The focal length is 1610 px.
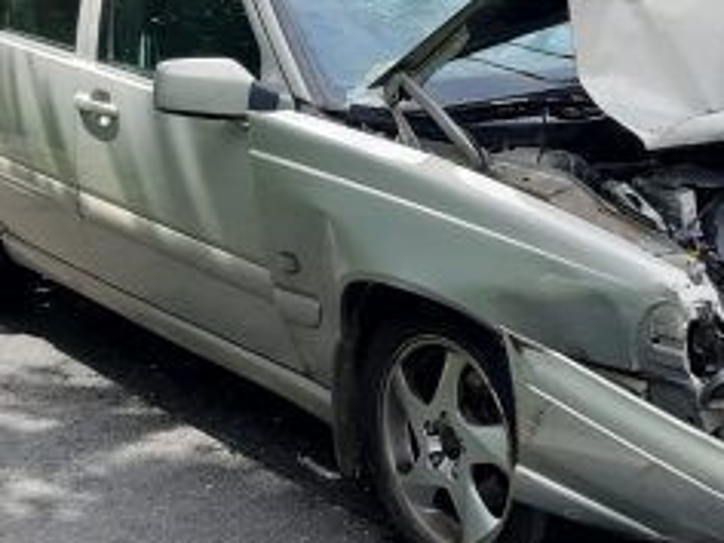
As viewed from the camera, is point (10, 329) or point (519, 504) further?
point (10, 329)

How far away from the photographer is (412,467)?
4218 millimetres

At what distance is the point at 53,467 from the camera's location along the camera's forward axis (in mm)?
5021

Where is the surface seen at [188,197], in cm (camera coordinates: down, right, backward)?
(-22, -51, -485)

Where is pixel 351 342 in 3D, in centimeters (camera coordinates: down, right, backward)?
(18, -3, -423)

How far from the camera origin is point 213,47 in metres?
4.80

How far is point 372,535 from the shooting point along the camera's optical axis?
14.6 ft

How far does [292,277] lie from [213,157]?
0.50 m

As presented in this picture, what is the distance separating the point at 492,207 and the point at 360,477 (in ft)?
3.75

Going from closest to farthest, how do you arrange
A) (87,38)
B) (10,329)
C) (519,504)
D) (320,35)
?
(519,504) → (320,35) → (87,38) → (10,329)

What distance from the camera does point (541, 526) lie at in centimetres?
379

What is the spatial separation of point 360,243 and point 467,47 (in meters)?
0.64

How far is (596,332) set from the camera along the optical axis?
3397mm

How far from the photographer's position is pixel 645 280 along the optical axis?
3300 mm

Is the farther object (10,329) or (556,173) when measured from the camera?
(10,329)

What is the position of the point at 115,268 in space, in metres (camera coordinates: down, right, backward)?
(-0.01, -0.80, -5.40)

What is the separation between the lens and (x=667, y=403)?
131 inches

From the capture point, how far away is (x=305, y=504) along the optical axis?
15.4 feet

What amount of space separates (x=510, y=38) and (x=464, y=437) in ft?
3.71

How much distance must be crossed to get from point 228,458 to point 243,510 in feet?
1.35

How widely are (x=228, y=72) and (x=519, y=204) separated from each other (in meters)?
1.09

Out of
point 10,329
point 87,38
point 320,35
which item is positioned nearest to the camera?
point 320,35

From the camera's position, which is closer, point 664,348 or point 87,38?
point 664,348
